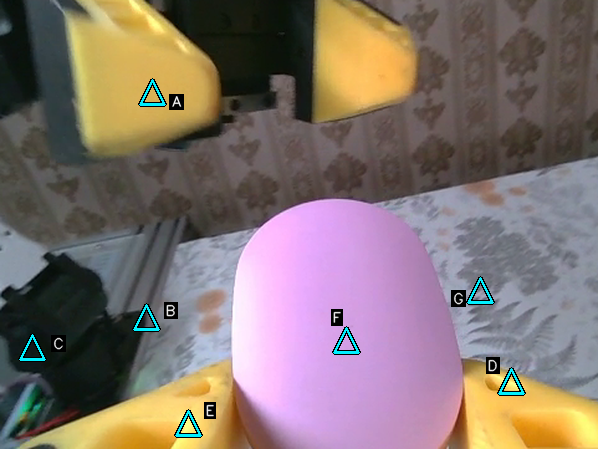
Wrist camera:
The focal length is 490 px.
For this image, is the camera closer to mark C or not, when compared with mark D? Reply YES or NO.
NO
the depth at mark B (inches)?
~24 inches
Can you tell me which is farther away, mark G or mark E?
mark G
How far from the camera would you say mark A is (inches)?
~5 inches
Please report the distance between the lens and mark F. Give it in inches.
~3 inches
